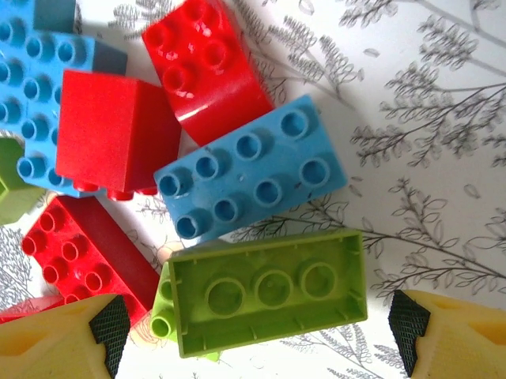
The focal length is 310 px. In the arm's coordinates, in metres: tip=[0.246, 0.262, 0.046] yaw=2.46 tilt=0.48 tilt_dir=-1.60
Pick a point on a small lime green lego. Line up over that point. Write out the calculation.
Small lime green lego: pixel (241, 294)
Spot straight below the gripper: (267, 294)
Error right in the image ≈ -0.006 m
Error up in the image ≈ 0.001 m
Image right, in the arm's axes = (cos(yaw), sin(yaw)) = (cos(2.46), sin(2.46)) = (-0.777, 0.630)
Image up, in the arm's axes = (-sin(yaw), cos(yaw)) = (-0.630, -0.777)
Move = error right × image right + error up × image up = -0.006 × (-0.777, 0.630) + 0.001 × (-0.630, -0.777) = (0.004, -0.005) m
New position = tip + move = (0.246, 0.262) + (0.004, -0.005) = (0.250, 0.257) m
Distance to move = √(0.004² + (-0.005)²) = 0.006 m
Lined up to begin with (within 0.02 m)? 0.006 < 0.02, so yes
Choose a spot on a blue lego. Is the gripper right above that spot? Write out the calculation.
Blue lego: pixel (274, 163)
Spot straight below the gripper: (267, 294)
Error right in the image ≈ 0.003 m
Error up in the image ≈ 0.044 m
Image right, in the arm's axes = (cos(yaw), sin(yaw)) = (cos(2.46), sin(2.46)) = (-0.777, 0.630)
Image up, in the arm's axes = (-sin(yaw), cos(yaw)) = (-0.630, -0.777)
Move = error right × image right + error up × image up = 0.003 × (-0.777, 0.630) + 0.044 × (-0.630, -0.777) = (-0.030, -0.032) m
New position = tip + move = (0.246, 0.262) + (-0.030, -0.032) = (0.216, 0.230) m
Distance to move = √((-0.030)² + (-0.032)²) = 0.044 m
Lined up (within 0.02 m)? 0.044 ≥ 0.02, so no
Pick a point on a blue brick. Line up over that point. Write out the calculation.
Blue brick: pixel (41, 15)
Spot straight below the gripper: (267, 294)
Error right in the image ≈ -0.096 m
Error up in the image ≈ 0.107 m
Image right, in the arm's axes = (cos(yaw), sin(yaw)) = (cos(2.46), sin(2.46)) = (-0.777, 0.630)
Image up, in the arm's axes = (-sin(yaw), cos(yaw)) = (-0.630, -0.777)
Move = error right × image right + error up × image up = -0.096 × (-0.777, 0.630) + 0.107 × (-0.630, -0.777) = (0.007, -0.144) m
New position = tip + move = (0.246, 0.262) + (0.007, -0.144) = (0.253, 0.118) m
Distance to move = √(0.007² + (-0.144)²) = 0.144 m
Lined up to begin with (within 0.02 m)? 0.144 ≥ 0.02, so no
